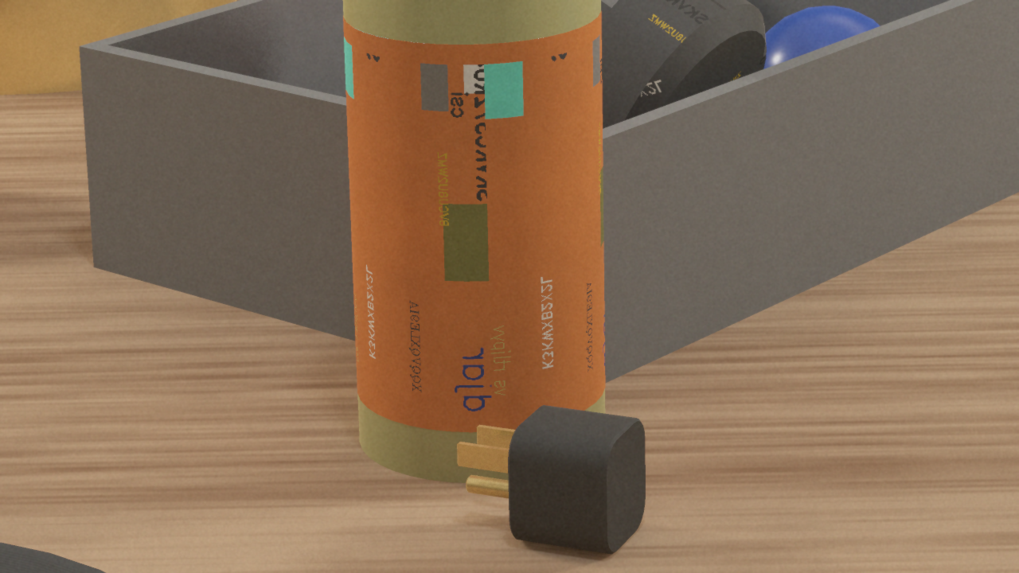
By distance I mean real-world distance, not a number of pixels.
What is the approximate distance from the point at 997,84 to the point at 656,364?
0.646 feet

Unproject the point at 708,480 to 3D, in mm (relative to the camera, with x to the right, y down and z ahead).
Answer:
(54, 53, 876)

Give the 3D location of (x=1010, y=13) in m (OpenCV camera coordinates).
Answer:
(0.169, -0.092, 1.085)

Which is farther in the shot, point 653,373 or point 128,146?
point 128,146

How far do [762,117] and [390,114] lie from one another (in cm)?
17.1

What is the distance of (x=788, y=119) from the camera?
0.994 m

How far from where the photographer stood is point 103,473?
89.0 centimetres

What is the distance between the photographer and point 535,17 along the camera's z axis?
33.02 inches

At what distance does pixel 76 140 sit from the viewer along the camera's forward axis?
1.195 m

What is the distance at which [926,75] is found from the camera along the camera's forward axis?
105.1cm

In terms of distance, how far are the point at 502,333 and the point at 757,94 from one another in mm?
155

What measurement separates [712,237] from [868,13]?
0.242 m

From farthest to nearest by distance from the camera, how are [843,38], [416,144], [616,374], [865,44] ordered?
[843,38] → [865,44] → [616,374] → [416,144]

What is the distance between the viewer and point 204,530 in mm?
851

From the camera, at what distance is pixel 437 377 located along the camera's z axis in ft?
2.852

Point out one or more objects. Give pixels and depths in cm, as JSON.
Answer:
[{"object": "plug", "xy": [565, 476], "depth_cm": 82.2}]

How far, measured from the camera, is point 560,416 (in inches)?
32.90

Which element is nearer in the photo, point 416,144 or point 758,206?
point 416,144
